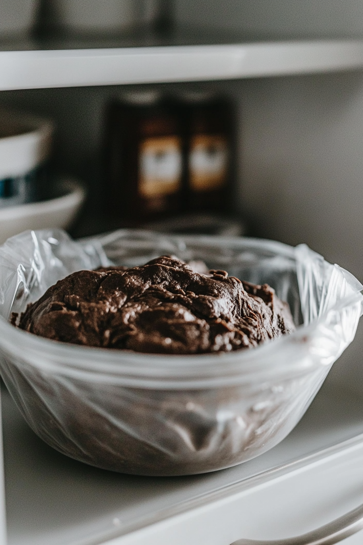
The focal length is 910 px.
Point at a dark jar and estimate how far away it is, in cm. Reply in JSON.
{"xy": [144, 158], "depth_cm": 88.2}
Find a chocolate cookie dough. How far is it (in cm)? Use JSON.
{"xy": [158, 310], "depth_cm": 63.0}
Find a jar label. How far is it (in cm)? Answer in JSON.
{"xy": [160, 166], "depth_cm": 89.3}
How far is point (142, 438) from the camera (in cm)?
62.1
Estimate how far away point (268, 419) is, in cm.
63.9
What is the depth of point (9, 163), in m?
0.771
